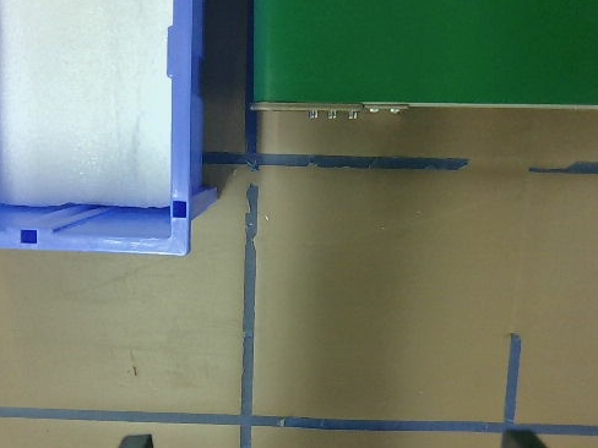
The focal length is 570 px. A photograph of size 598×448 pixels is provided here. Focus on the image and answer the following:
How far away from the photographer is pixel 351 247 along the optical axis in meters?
0.500

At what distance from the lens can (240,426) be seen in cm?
51.8

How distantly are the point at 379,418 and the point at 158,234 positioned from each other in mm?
283

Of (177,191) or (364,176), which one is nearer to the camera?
(177,191)

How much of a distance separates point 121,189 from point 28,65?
0.119 meters

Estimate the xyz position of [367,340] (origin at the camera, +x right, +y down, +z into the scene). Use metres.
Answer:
(0.061, 0.105, 0.511)

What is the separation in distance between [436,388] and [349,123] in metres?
0.252

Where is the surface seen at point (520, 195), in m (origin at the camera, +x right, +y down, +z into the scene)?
(0.191, -0.025, 0.498)

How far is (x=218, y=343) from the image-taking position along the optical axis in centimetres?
50.8

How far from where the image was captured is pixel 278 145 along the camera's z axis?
487 millimetres

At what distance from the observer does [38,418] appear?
0.513 m

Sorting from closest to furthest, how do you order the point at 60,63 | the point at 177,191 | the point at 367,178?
the point at 177,191 < the point at 60,63 < the point at 367,178

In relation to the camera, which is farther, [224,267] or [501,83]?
[224,267]

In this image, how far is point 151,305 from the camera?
502mm

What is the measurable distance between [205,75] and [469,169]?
23.9cm

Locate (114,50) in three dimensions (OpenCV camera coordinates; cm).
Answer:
(-14.4, -13.6, 44.4)

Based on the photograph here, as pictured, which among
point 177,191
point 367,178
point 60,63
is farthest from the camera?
point 367,178

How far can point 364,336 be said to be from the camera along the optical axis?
1.675 feet

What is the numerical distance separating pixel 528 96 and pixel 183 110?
0.247 meters

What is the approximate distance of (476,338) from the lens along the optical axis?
0.513 m

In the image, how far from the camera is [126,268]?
0.498 meters

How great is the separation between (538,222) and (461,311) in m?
0.102
